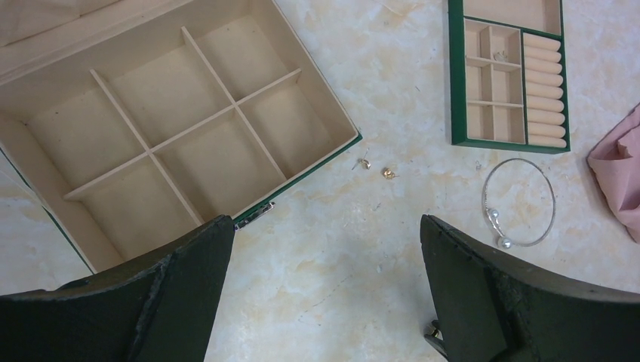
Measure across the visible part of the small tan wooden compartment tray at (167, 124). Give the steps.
Actual span ≈ 22.4 cm
Opposite edges: (32, 186), (313, 62)
Span in pixels = √((313 − 32)² + (186 − 62)²) = 307 px
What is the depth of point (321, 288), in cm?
32.4
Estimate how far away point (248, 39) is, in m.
0.323
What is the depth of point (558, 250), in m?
0.409
